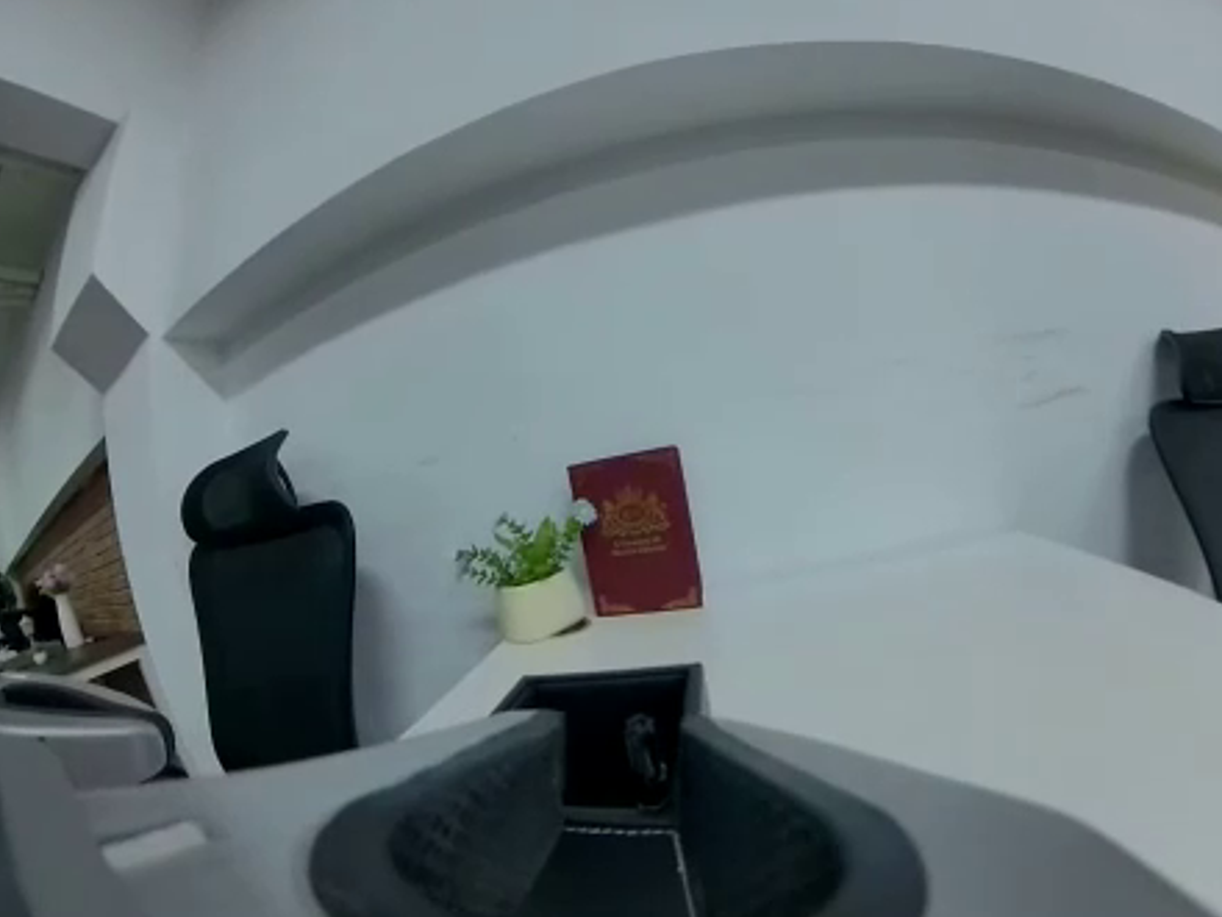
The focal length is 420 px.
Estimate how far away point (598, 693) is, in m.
0.179
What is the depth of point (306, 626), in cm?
56.8
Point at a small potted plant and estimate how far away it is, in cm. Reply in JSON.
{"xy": [526, 562], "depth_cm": 57.6}
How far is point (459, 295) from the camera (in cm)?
63.5
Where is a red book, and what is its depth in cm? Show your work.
Position in the image: (637, 543)
Edge pixels: (585, 546), (689, 525)
Size in pixels = √((689 − 585)² + (546 − 525)²) = 106 px
True size ≈ 14.7 cm
Distance from the camera = focal length × true size / size in pixels = 420 × 14.7 / 106 = 58.2 cm
